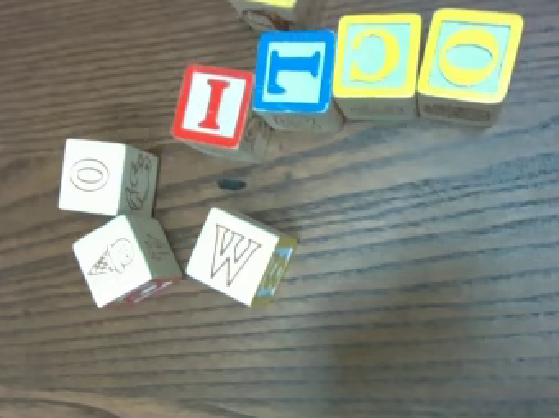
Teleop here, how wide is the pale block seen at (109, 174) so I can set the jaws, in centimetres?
about 3.9 centimetres

